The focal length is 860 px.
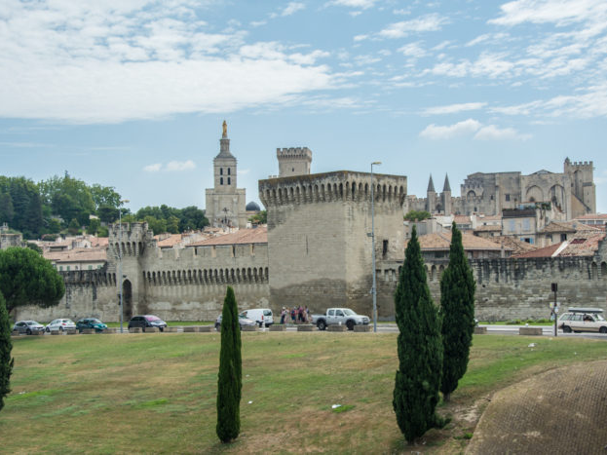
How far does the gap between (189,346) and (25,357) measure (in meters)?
10.7

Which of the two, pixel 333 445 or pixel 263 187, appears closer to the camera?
pixel 333 445

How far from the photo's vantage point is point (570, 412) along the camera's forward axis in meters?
23.5

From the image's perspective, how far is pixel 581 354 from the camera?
29673 mm

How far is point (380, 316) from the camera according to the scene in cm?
5851

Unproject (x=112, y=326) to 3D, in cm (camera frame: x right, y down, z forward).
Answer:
(-1564, 814, 7043)

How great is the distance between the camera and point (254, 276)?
214 ft

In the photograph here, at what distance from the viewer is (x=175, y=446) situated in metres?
27.7

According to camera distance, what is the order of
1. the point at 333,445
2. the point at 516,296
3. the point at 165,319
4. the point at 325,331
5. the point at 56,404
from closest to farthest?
the point at 333,445 → the point at 56,404 → the point at 325,331 → the point at 516,296 → the point at 165,319

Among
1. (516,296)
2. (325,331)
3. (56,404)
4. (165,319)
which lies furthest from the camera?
(165,319)

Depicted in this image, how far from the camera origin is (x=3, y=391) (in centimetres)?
3307

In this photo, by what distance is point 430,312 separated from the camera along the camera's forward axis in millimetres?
24972

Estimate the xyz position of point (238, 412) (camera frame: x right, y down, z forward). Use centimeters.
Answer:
(-207, 587, 2733)

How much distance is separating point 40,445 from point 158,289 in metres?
43.3

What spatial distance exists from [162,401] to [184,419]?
301 cm

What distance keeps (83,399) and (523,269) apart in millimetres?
30414

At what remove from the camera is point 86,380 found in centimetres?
3928

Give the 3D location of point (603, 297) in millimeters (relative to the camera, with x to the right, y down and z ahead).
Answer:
(18006, 4210, 51988)

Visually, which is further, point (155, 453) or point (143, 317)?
point (143, 317)

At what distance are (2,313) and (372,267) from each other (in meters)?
27.5

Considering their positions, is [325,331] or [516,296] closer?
[325,331]

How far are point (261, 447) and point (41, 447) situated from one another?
327 inches

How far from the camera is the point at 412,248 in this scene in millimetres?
26076
